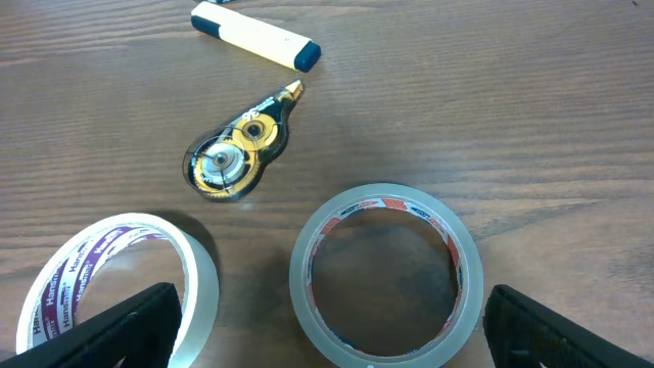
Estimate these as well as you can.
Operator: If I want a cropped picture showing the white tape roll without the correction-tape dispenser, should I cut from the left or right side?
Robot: right
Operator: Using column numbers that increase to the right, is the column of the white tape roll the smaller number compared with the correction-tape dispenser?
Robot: yes
